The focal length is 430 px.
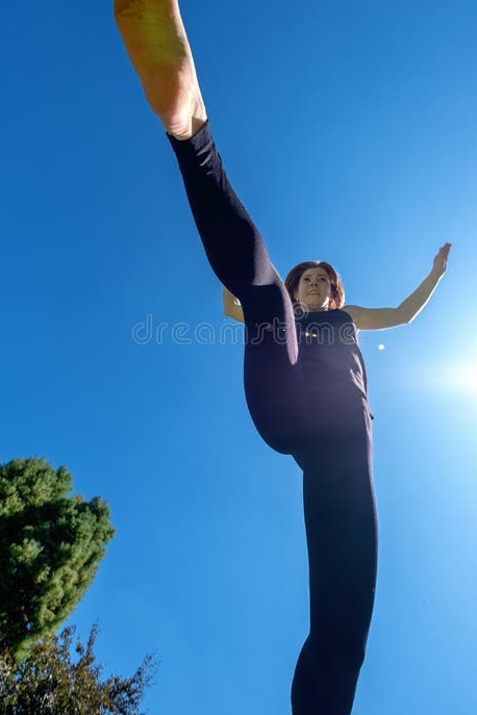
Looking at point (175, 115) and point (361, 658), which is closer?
point (175, 115)

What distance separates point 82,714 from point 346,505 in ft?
31.3

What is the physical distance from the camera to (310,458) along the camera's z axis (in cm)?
184

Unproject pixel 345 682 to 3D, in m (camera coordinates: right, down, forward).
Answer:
(0.37, 1.11, 1.56)

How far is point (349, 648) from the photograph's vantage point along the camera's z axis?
5.12 ft

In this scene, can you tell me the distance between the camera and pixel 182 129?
1286mm

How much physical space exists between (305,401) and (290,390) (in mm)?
142

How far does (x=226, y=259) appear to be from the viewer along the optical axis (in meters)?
1.38

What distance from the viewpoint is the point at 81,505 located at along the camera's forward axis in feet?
38.3

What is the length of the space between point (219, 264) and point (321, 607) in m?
1.27

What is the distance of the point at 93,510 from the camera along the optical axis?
1195 cm

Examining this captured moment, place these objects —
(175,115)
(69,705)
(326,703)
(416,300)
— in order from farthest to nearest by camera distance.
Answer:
1. (69,705)
2. (416,300)
3. (326,703)
4. (175,115)

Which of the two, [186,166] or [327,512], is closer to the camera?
[186,166]

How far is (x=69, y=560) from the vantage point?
10141 millimetres

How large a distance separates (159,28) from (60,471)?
12.5 metres

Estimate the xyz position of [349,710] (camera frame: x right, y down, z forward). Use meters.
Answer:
(0.39, 1.22, 1.59)

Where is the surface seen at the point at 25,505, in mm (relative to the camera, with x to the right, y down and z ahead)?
(-5002, 3445, 10597)

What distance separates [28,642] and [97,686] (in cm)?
164

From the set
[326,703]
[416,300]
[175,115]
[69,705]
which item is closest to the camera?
[175,115]

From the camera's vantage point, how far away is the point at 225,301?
9.53 feet

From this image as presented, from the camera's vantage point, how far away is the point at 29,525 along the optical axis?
1038 cm

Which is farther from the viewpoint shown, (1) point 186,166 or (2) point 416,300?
(2) point 416,300

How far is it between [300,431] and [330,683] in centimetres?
84
